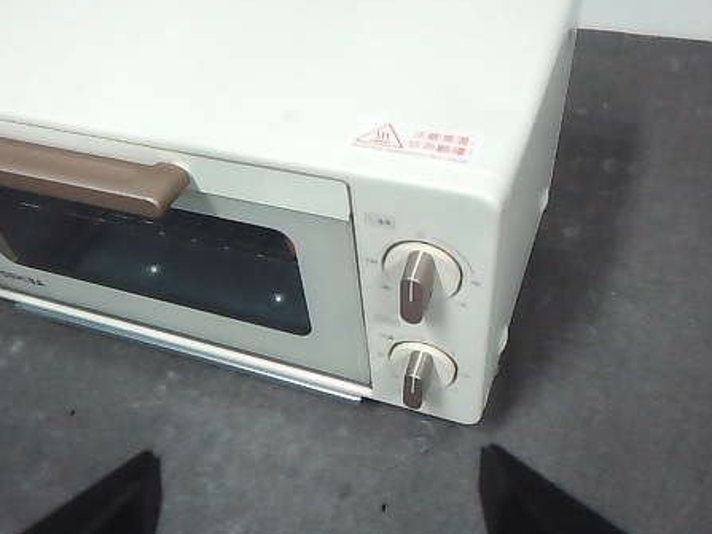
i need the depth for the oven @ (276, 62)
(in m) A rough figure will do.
0.35 m.
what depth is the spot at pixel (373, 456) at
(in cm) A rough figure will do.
43 cm.
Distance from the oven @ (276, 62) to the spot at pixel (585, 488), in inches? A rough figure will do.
Around 11 in, point to point.
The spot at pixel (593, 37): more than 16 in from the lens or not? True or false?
true
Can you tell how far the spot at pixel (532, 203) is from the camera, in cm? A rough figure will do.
Looks like 41 cm.
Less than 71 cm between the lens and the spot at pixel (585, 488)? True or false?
true
